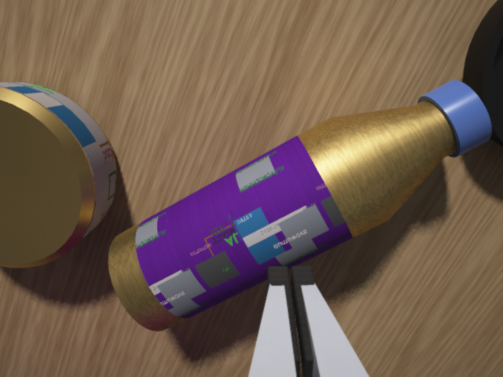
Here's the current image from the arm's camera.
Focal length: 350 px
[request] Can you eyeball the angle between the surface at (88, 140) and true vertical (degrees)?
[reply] About 0°.
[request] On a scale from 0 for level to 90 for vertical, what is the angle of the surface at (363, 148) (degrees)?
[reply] About 41°.
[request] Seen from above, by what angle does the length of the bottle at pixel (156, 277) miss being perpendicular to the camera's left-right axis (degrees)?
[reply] About 60°.
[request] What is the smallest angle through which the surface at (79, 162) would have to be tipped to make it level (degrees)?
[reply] About 45°.
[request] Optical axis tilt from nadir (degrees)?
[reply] About 18°.
